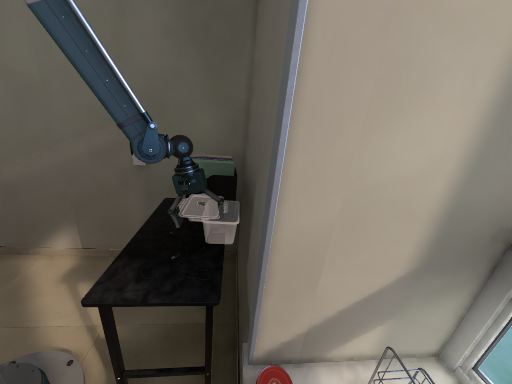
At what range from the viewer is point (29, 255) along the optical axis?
1.667 m

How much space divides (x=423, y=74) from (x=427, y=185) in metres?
0.225

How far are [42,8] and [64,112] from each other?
119.3 cm

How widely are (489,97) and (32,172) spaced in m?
2.305

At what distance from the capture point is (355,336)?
2.011ft

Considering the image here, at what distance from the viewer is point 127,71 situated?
1282 millimetres

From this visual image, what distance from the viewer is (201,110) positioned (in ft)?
4.609

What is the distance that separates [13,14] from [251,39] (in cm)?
134.1

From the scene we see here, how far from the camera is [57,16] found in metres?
0.460

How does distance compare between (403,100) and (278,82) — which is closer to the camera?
(403,100)

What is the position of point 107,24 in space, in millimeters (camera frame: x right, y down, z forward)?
(-873, -985, 1189)

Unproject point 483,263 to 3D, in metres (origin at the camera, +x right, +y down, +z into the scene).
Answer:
(0.618, 0.194, 0.549)

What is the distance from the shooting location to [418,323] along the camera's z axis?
61.9 cm

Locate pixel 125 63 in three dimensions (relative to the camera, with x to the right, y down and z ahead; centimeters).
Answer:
(-81.7, -80.5, 126.6)

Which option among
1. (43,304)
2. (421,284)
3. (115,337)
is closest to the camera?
(421,284)

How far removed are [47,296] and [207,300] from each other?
4.804 feet

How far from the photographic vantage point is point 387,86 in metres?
0.359

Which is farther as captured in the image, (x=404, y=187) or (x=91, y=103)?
(x=91, y=103)

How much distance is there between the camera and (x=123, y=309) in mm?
1318

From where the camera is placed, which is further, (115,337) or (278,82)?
(115,337)

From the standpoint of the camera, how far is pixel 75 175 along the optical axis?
58.40 inches

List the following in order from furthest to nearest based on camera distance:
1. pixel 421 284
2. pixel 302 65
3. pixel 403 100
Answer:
pixel 421 284, pixel 403 100, pixel 302 65

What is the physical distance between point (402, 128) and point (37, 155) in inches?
81.88
